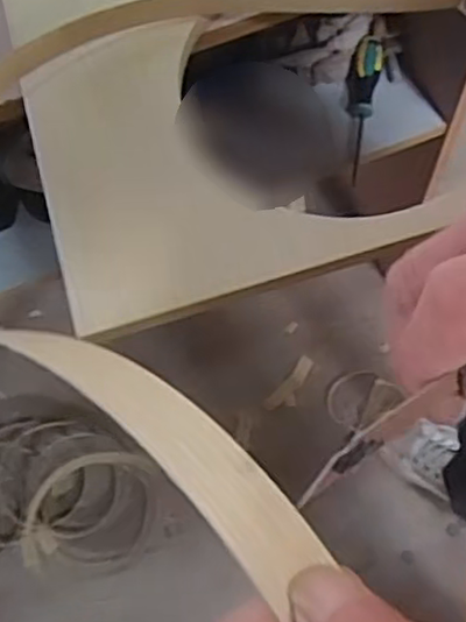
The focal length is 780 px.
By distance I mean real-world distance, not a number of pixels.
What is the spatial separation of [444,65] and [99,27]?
615 mm

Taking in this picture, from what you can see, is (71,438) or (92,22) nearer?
(92,22)

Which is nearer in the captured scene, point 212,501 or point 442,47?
point 212,501

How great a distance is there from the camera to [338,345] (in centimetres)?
138.3

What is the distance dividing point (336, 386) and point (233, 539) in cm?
118.6

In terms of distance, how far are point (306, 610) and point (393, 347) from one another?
3.976 feet

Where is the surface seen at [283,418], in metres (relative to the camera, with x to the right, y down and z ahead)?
(0.086, 0.181, 1.377)

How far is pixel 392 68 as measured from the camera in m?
0.97

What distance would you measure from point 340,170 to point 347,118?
6.8 centimetres

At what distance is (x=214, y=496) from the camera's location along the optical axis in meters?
0.22

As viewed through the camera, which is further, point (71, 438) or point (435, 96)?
point (71, 438)

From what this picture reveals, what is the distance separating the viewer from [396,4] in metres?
0.53

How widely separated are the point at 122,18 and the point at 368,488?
3.236ft

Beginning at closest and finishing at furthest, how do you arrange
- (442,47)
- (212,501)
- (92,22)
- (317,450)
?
(212,501)
(92,22)
(442,47)
(317,450)

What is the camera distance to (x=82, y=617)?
1281 mm

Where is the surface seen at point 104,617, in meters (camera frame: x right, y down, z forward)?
(-0.203, 0.473, 1.278)

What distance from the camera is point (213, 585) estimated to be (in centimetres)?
129.4

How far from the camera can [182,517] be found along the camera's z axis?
1320 millimetres

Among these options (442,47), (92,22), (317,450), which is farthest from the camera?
(317,450)

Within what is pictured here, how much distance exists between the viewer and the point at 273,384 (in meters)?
1.39

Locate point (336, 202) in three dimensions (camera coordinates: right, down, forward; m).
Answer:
(0.131, -0.140, 0.990)

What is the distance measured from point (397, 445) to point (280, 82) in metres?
0.65

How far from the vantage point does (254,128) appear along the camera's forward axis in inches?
39.53
